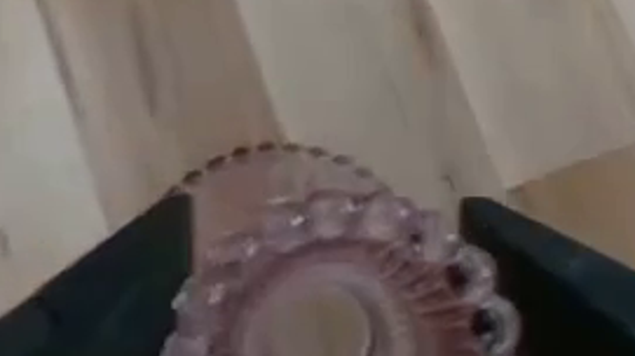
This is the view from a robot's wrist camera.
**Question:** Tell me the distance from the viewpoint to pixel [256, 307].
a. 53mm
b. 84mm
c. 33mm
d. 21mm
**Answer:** b.

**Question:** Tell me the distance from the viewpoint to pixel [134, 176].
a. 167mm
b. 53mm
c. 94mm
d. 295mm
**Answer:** a.

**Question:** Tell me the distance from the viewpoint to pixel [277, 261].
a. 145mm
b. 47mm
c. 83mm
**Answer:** c.

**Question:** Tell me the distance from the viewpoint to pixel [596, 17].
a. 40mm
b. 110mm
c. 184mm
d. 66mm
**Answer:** c.

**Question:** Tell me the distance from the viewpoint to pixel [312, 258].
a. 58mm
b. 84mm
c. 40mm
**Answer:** b.

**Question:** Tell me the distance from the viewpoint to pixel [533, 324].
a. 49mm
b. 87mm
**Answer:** b.

